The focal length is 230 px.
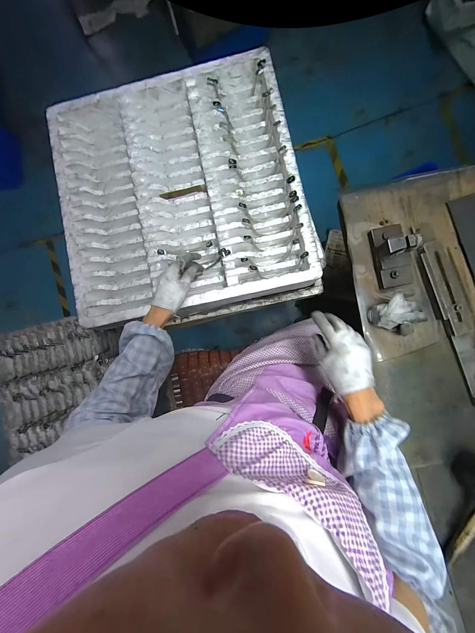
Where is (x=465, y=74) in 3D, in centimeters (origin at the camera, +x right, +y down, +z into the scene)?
(132.2, -139.9, 130.9)

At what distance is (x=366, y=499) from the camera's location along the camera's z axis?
32.8cm

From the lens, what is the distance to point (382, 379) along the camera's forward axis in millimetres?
500

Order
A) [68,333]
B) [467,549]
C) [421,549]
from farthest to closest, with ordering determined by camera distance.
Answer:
[68,333] > [467,549] > [421,549]

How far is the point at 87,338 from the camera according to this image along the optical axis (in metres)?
0.823

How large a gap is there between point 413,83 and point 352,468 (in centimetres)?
222.6

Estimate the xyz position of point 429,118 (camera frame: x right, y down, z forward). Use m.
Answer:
(1.270, -1.309, 1.499)

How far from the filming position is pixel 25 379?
81.5 centimetres

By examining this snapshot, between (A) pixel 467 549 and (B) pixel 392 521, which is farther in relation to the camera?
(A) pixel 467 549

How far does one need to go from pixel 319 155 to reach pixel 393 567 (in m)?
1.766

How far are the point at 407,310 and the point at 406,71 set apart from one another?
1926 millimetres

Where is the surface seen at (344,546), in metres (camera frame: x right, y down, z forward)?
(0.090, 0.193, 0.190)

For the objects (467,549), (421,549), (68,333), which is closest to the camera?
(421,549)

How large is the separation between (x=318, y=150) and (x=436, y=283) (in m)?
1.352

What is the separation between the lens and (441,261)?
0.480m

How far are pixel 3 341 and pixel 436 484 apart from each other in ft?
4.351

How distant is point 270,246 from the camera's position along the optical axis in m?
0.546

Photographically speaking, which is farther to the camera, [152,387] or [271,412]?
[152,387]

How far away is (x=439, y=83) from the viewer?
139.4cm

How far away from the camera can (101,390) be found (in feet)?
1.275

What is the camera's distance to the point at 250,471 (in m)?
0.222

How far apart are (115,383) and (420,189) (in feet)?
2.477

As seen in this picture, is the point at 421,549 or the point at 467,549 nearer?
the point at 421,549
